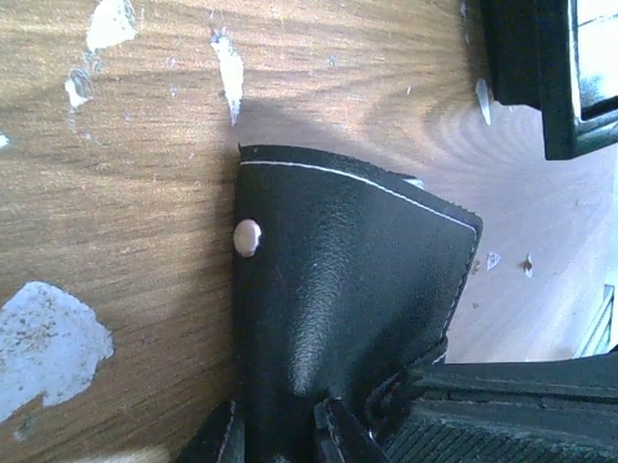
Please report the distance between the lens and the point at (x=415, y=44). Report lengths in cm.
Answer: 15 centimeters
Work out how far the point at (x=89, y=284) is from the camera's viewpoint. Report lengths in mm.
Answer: 69 millimeters
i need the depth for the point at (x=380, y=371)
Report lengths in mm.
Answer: 104 millimeters
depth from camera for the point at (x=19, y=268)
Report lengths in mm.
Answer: 61 millimeters
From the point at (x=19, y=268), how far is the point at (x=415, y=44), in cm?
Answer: 12 centimeters
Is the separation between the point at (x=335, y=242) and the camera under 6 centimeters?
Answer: no
